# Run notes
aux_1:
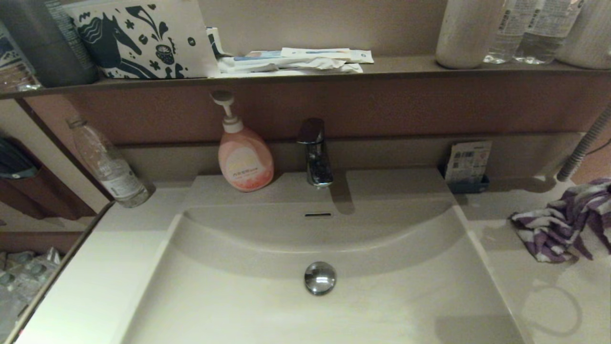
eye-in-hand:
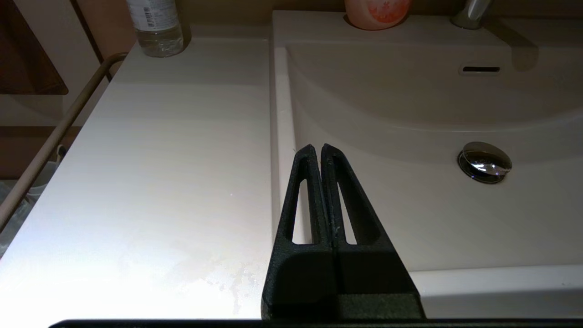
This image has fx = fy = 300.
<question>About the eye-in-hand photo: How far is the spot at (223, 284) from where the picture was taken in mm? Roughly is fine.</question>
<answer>242</answer>
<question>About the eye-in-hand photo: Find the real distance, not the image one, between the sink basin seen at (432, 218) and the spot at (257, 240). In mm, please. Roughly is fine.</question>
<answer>233</answer>
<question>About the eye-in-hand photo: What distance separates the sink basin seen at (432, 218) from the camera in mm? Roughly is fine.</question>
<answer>374</answer>
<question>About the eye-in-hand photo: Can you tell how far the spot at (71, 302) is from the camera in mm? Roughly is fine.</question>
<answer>228</answer>
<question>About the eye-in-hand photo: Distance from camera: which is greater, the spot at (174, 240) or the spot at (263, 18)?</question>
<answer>spot at (263, 18)</answer>
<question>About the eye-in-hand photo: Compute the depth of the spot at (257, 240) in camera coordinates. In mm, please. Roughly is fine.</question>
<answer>271</answer>
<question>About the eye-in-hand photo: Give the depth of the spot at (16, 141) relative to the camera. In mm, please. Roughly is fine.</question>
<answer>677</answer>
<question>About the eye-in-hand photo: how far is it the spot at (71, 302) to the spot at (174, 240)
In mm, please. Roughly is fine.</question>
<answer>85</answer>
